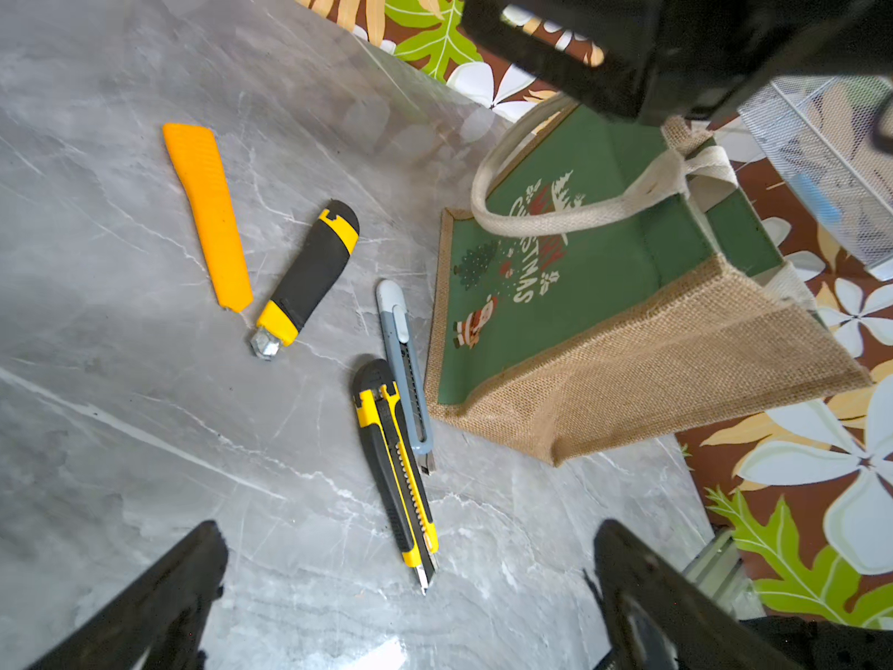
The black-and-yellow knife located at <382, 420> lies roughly 19.4 centimetres from the fingertips.
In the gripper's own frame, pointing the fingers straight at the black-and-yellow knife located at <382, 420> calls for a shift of 1.9 centimetres left and 9.9 centimetres down.
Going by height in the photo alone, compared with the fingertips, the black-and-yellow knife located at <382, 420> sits higher.
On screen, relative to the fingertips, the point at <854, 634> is lower.
